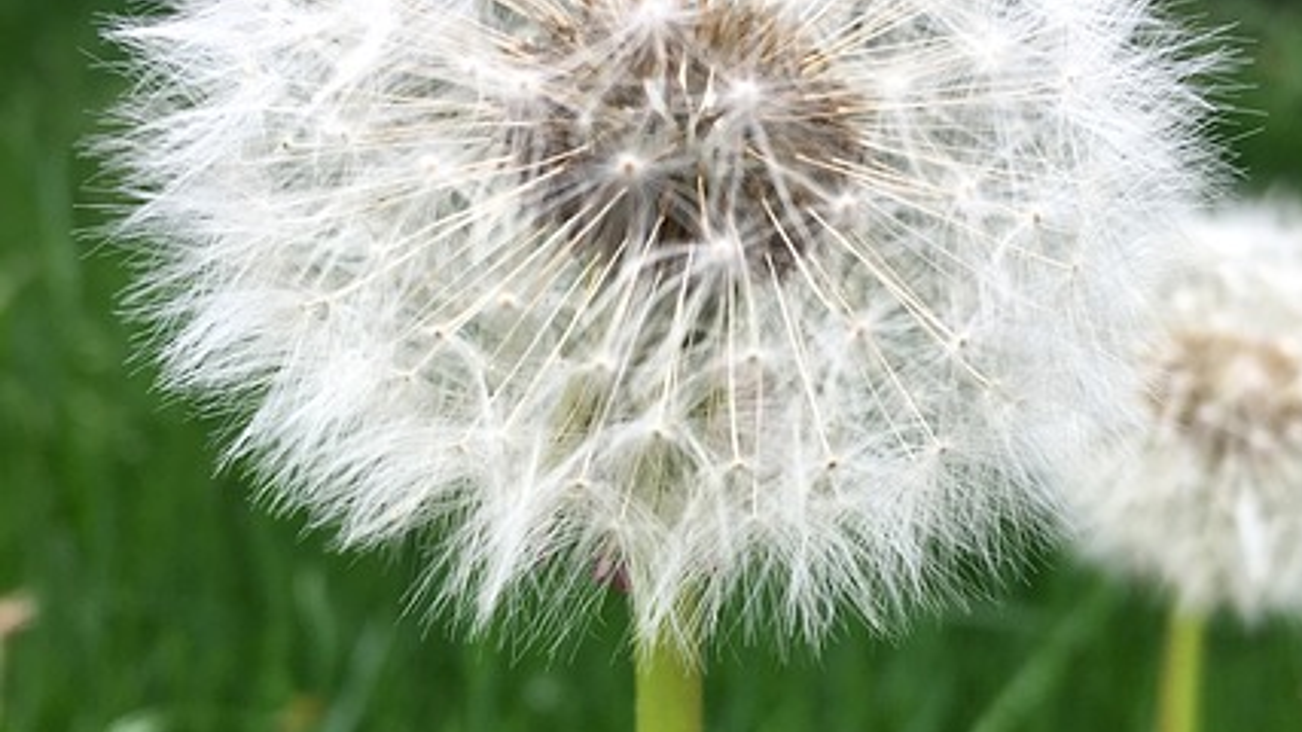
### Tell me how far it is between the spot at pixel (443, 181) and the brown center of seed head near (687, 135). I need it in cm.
Roughly 1.3 centimetres.

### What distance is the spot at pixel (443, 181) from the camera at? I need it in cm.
The spot at pixel (443, 181) sits about 17.1 centimetres away.

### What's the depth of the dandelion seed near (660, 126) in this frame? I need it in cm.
It's about 16.7 centimetres away.

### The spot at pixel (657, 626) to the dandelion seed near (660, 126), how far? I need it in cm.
Roughly 2.5 centimetres in a straight line.

